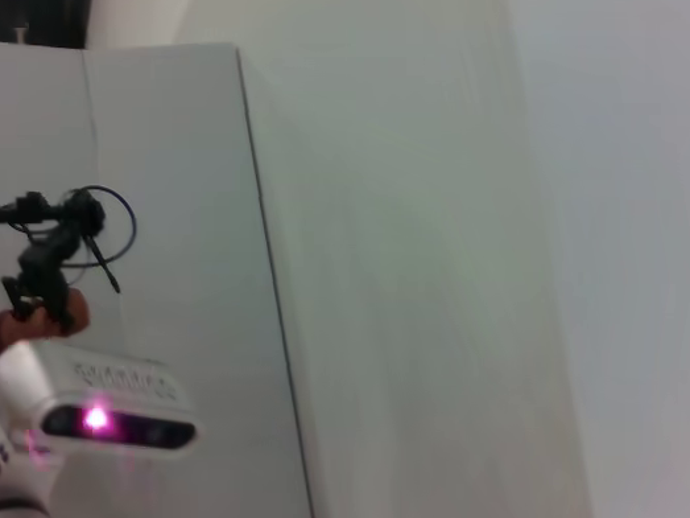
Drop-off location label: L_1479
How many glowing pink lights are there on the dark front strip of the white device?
One
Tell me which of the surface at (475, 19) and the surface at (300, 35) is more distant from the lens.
the surface at (300, 35)
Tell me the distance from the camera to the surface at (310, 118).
around 5.3 ft
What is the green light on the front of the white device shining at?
The light on the white device is pink, not green, and what it shines at can't be told from the photo.
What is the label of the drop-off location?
L_1479
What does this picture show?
A white device with a glowing pink light sits at the lower left, below a black mechanism with a looping cable, against plain pale surfaces.
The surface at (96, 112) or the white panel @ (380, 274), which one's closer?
the white panel @ (380, 274)
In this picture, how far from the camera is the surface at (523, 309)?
around 3.5 ft
